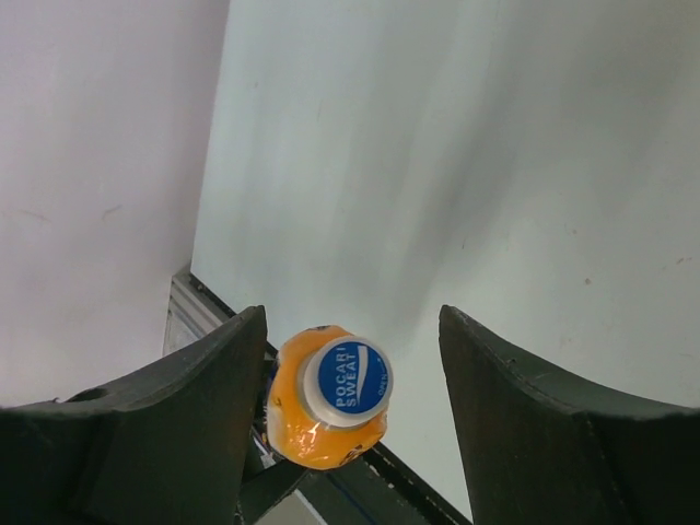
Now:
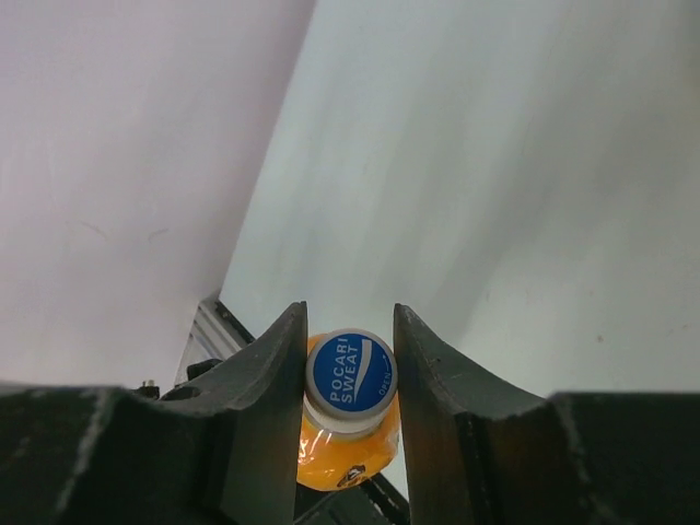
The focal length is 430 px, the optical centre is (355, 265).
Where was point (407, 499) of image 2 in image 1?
[401, 458]
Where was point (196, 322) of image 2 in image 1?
[172, 297]
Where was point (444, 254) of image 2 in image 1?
[413, 202]
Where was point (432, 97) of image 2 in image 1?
[382, 22]
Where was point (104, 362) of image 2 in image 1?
[82, 352]
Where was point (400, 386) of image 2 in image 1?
moved
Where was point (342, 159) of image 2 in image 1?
[294, 105]
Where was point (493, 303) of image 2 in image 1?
[470, 251]
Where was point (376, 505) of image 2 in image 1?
[372, 467]
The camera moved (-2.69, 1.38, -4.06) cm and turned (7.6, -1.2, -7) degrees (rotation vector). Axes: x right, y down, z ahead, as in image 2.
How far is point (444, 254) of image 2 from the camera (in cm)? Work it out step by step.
Match in image 1: (413, 202)
Lens distortion: small
With the camera's turn undone = (413, 202) rotated by (-7.6, 1.2, 7) degrees = (425, 267)
Shift in x = 425 − 444 = -19 px
Pixels from centre = 425 − 355 = 70 px
Depth = (focal length × move right − pixels from centre × move ahead) / shift = (430 × (-2.69) − 70 × (-4.06)) / (-19) = (-1156.7 − (-284.2)) / (-19) = -872.5 / (-19) = 45.9 cm
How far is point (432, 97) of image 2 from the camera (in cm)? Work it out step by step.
Match in image 1: (382, 22)
Lens distortion: small
With the camera's turn undone = (382, 22) rotated by (-7.6, 1.2, 7) degrees = (413, 97)
Shift in x = 413 − 432 = -19 px
Pixels from centre = 413 − 355 = 58 px
Depth = (focal length × move right − pixels from centre × move ahead) / shift = (430 × (-2.69) − 58 × (-4.06)) / (-19) = (-1156.7 − (-235.48)) / (-19) = -921.22 / (-19) = 48.5 cm
